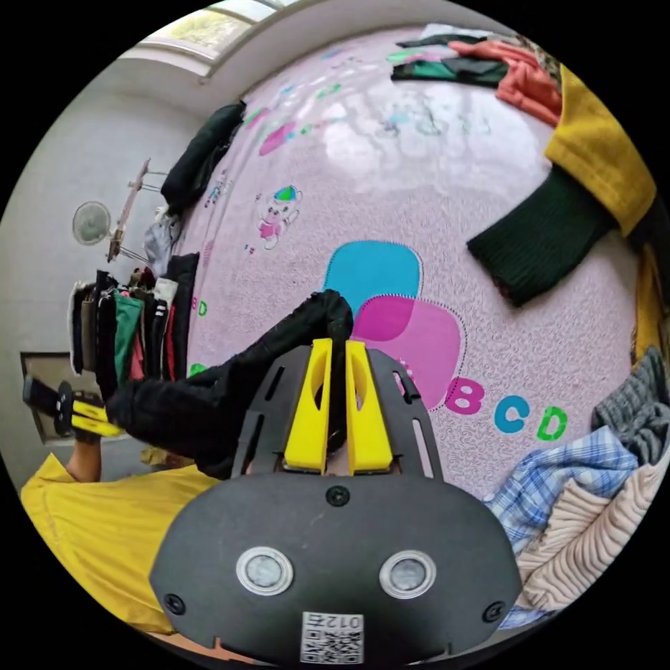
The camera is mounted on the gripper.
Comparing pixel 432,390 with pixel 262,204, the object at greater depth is pixel 262,204.
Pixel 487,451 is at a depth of 7.7 in.
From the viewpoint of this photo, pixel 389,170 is 10.9 in away.
